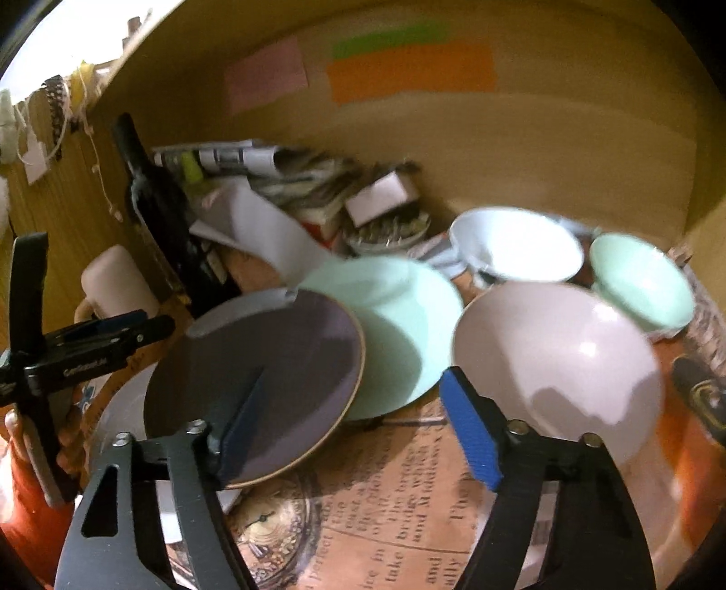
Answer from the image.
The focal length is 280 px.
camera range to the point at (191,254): 268 mm
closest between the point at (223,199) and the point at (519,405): the point at (519,405)
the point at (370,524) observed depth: 127 mm
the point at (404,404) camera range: 179 mm
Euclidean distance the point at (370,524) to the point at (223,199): 326 mm
